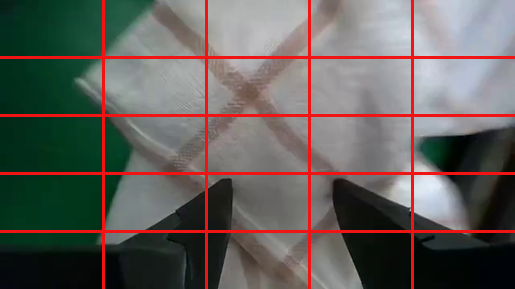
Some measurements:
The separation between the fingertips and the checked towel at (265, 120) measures 31 mm.
